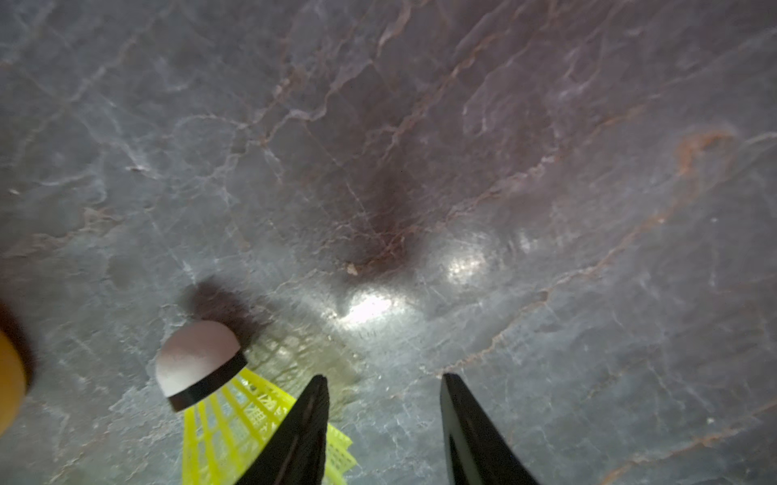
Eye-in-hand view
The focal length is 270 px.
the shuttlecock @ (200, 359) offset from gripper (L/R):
Left: 68 mm.
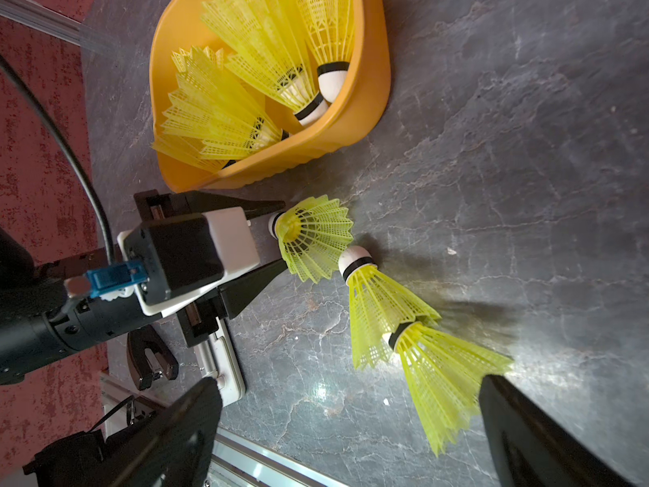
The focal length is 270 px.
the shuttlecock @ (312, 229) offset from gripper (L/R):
Left: 33 mm.
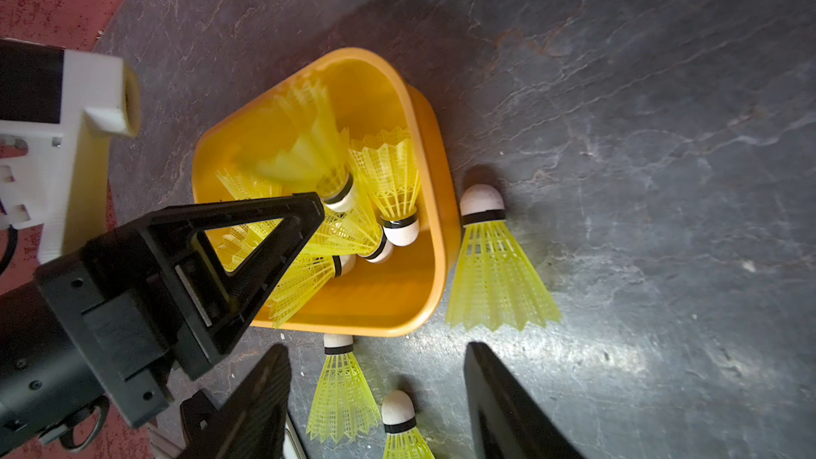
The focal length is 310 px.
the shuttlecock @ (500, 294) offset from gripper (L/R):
Right: 65 mm.
